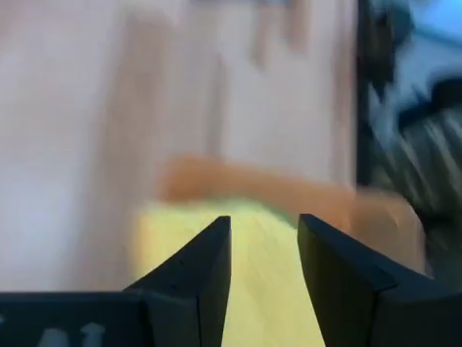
How far does the hand have to reach forward to get level with the orange tray at (241, 181)?
Answer: 15.5 cm
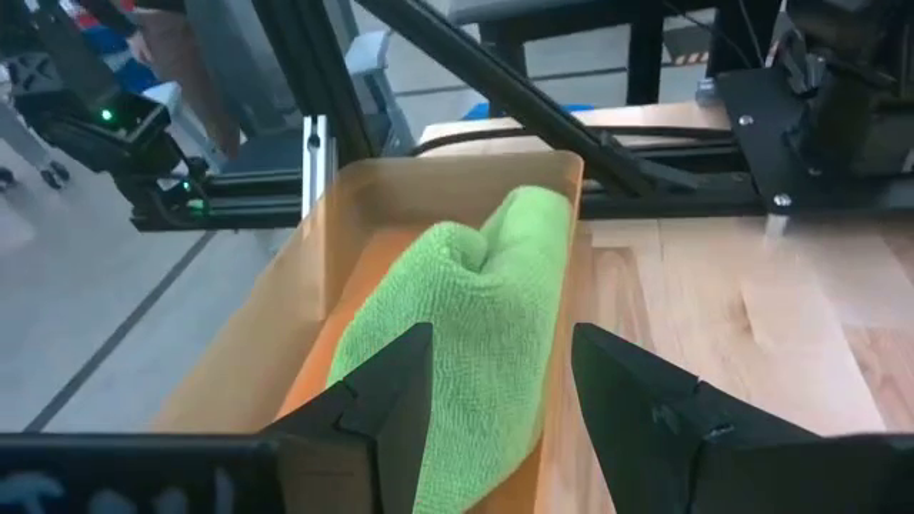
How far does the hand have to reach forward to get level with the orange tray at (322, 244)?
Answer: 22.6 cm
